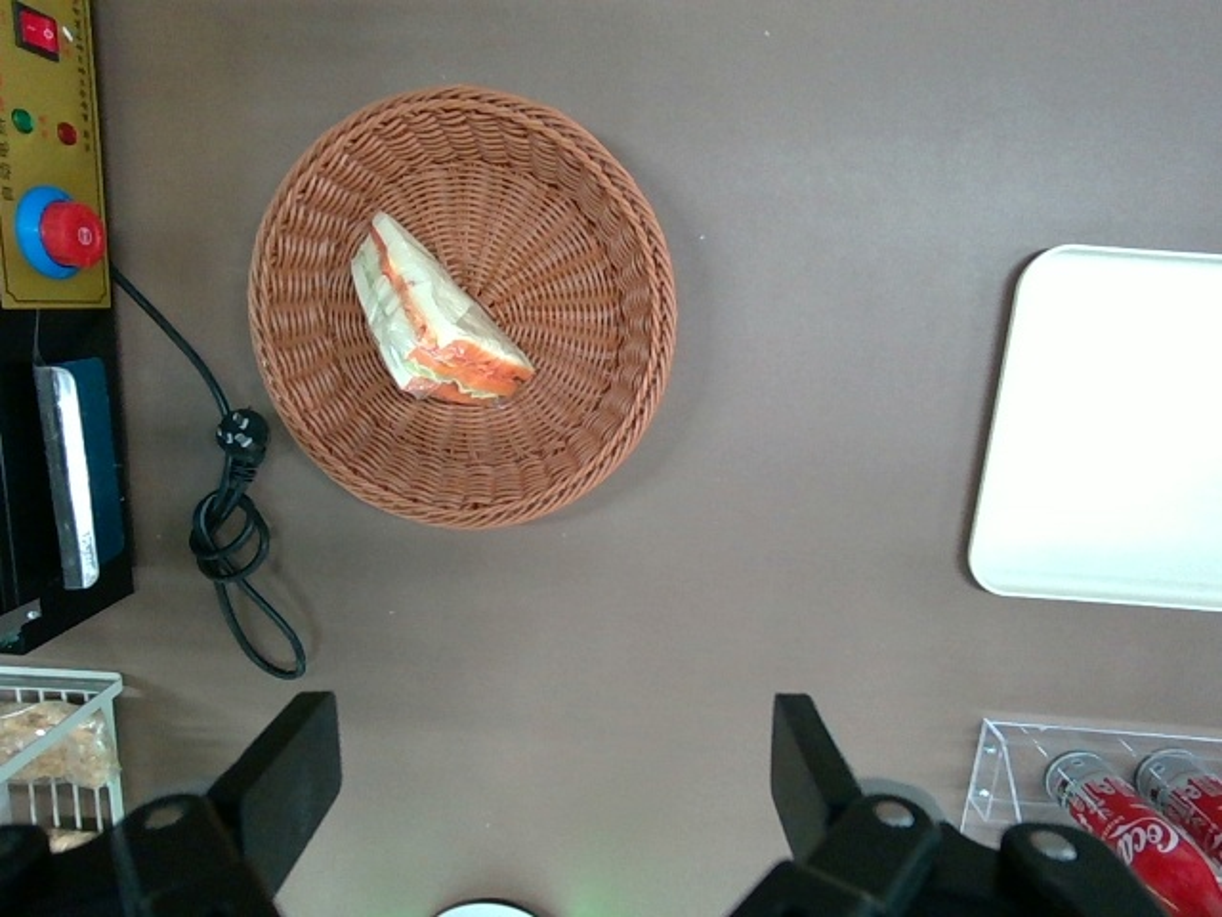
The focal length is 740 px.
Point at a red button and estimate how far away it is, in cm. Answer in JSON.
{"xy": [75, 235], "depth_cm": 47.6}
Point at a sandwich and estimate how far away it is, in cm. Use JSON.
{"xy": [438, 319], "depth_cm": 43.4}
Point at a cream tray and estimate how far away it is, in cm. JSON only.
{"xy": [1116, 430], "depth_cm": 55.0}
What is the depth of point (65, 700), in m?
0.613
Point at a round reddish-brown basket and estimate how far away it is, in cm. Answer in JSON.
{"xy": [573, 213], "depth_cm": 51.9}
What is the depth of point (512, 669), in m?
0.615
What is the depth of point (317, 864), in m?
0.663
